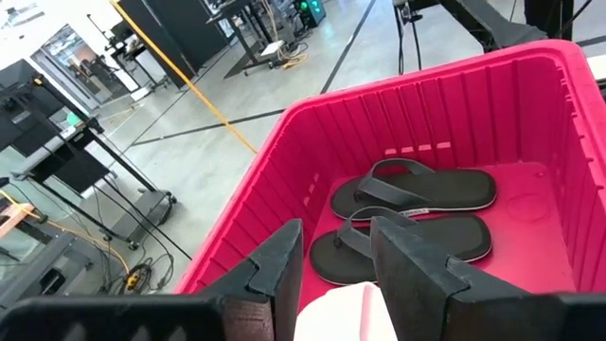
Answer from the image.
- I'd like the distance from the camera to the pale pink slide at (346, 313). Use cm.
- about 41.0 centimeters
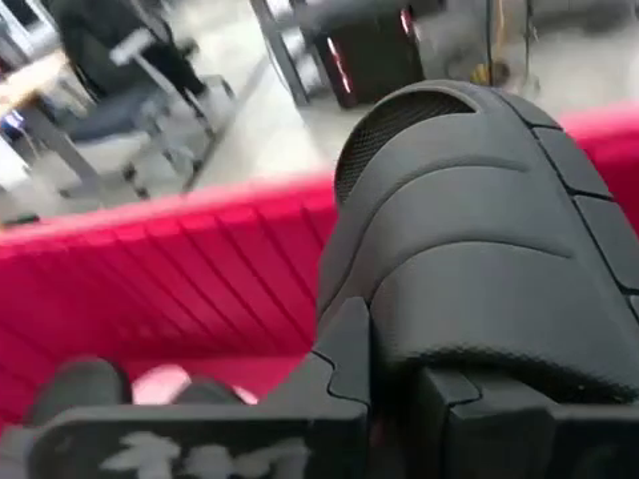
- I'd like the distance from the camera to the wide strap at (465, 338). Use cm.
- about 7.3 centimeters
